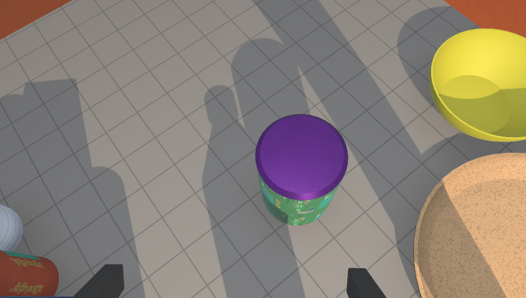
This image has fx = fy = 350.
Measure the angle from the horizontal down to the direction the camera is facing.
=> 67 deg
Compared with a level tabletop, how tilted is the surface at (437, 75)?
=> 56 deg
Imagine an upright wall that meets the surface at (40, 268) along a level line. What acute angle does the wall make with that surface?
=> 0 deg
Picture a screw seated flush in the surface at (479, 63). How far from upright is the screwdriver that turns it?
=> 52 deg
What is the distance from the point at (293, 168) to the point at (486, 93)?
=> 286 millimetres
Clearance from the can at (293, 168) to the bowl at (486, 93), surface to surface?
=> 129 millimetres
